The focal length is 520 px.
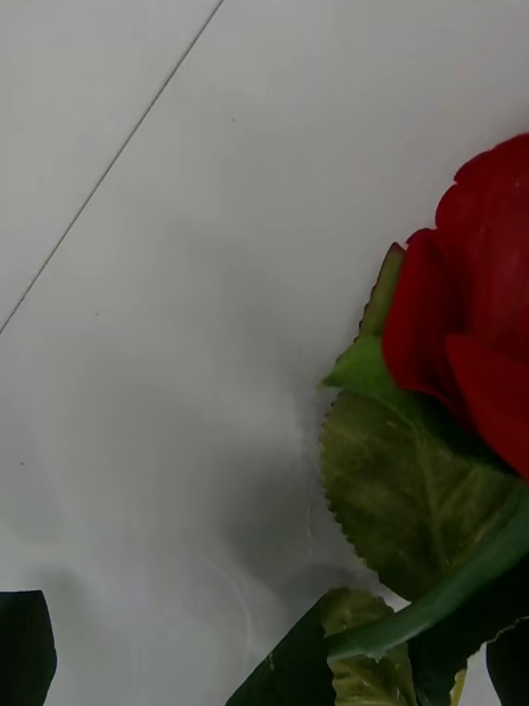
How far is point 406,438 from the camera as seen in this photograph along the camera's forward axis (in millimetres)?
91

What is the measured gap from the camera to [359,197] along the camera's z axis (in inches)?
3.43

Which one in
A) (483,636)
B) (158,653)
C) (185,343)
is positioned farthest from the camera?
(158,653)

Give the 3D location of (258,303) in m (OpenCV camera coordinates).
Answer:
(-0.001, -0.009, 0.093)

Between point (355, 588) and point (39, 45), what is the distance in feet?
0.389

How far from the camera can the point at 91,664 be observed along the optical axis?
0.123 m

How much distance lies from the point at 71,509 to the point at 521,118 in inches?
4.36

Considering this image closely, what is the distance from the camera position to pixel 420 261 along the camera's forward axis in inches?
3.02

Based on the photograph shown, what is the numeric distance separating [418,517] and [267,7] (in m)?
0.087

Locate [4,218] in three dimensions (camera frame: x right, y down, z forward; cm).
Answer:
(-4.5, -2.3, 8.9)

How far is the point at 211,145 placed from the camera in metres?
0.085

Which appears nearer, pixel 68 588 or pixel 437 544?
pixel 437 544

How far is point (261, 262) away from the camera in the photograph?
9.1 cm

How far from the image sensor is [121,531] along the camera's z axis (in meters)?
0.110

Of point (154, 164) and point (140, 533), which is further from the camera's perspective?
point (140, 533)

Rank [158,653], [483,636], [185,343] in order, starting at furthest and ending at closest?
1. [158,653]
2. [185,343]
3. [483,636]

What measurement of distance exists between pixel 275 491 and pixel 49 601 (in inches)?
2.33

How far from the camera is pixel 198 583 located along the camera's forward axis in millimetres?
115

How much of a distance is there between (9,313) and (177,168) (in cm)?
4.1

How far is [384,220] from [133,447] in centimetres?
6.4

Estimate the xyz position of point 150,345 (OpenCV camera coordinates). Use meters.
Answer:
(-0.021, -0.001, 0.096)

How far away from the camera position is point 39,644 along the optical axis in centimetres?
9.8

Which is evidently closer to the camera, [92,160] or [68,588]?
[92,160]
